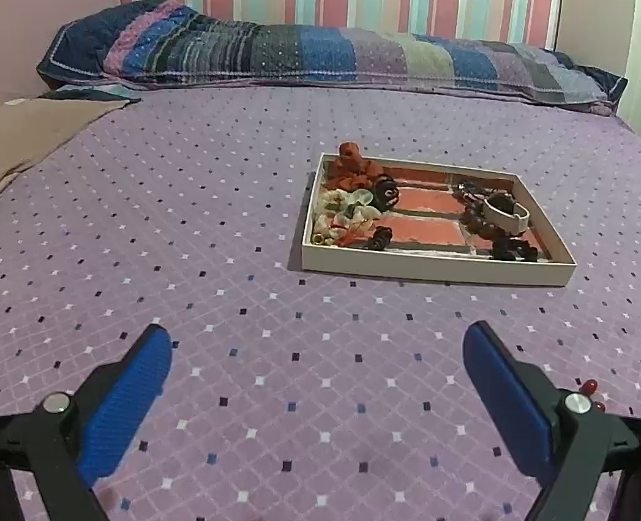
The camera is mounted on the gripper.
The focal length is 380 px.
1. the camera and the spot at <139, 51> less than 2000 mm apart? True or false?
True.
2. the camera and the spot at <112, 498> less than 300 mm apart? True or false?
True.
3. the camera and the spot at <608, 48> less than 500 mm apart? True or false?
False.
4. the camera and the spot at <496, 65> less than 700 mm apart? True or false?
False.
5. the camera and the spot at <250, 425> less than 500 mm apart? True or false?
True.
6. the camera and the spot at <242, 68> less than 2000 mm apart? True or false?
True.
